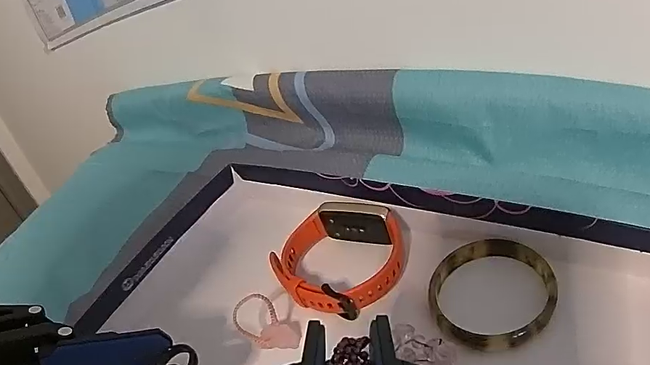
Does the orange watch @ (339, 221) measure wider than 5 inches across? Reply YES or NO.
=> NO
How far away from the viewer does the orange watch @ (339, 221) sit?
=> I'd say 25.0 centimeters.
